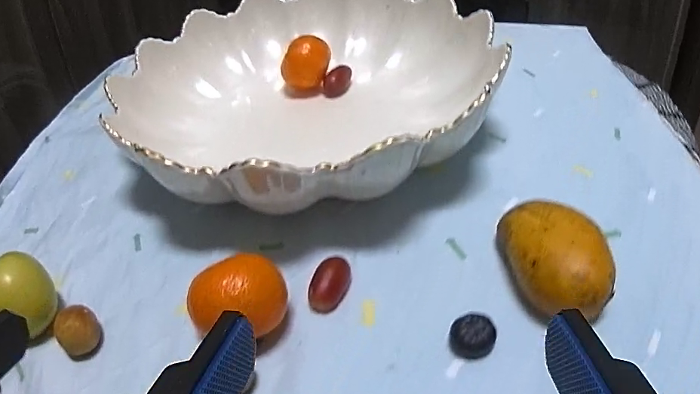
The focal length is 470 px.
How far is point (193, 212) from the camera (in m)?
0.273
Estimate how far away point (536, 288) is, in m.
0.199
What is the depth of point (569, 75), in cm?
39.7
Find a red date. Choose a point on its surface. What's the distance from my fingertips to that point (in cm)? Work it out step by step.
Where the fingertips would meet: pixel (403, 318), depth ≈ 12.9 cm
Red date: pixel (332, 278), depth ≈ 22.0 cm
Ahead = object depth - fingertip depth = 22.0 - 12.9 = 9.1 cm
Right of the fingertips ≈ -3.4 cm
Down from the fingertips ≈ 0.6 cm
Distance = √(ahead² + right² + down²) = √(9.1² + (-3.4)² + 0.6²) = 9.7 cm
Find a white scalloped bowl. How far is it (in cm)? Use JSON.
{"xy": [206, 115], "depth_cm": 34.5}
